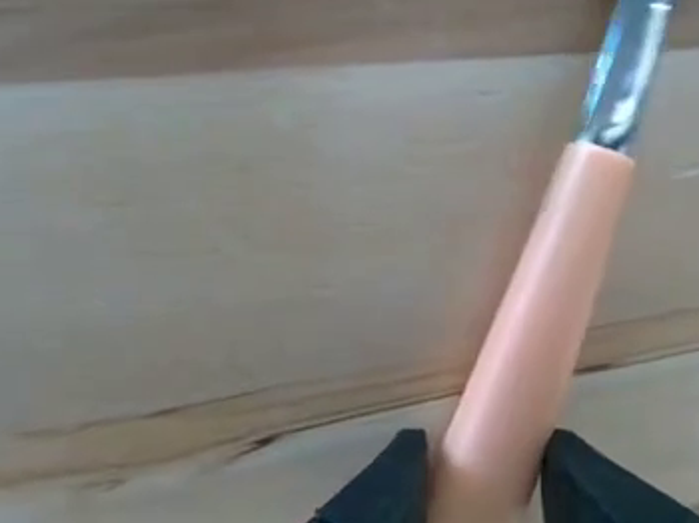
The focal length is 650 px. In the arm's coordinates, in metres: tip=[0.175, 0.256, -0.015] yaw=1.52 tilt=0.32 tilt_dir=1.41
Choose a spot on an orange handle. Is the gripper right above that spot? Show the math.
Orange handle: at (518, 384)
Going straight down, the gripper lands at: (484, 459)
Error right in the image ≈ 0.001 m
Error up in the image ≈ 0.017 m
Image right, in the arm's axes = (cos(yaw), sin(yaw)) = (cos(1.52), sin(1.52)) = (0.051, 0.999)
Image up, in the arm's axes = (-sin(yaw), cos(yaw)) = (-0.999, 0.051)
Move = error right * image right + error up * image up = 0.001 * (0.051, 0.999) + 0.017 * (-0.999, 0.051) = (-0.017, 0.002) m
Target = tip + move = (0.175, 0.256) + (-0.017, 0.002) = (0.158, 0.258) m
Distance to move = sqrt((-0.017)^2 + 0.002^2) = 0.017 m
Lined up (within 0.02 m)? 0.017 < 0.02, so yes
